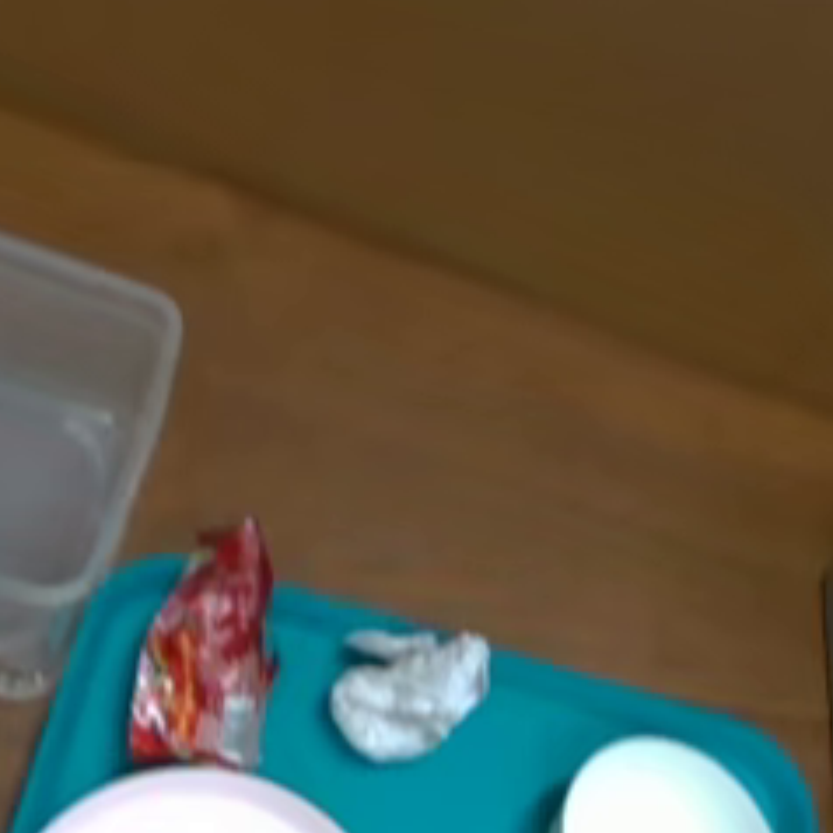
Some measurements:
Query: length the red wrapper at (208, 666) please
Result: It measures roughly 4.6 inches.
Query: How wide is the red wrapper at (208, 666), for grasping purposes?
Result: 2.4 inches
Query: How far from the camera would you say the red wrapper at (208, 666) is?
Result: 22.0 inches from the camera.
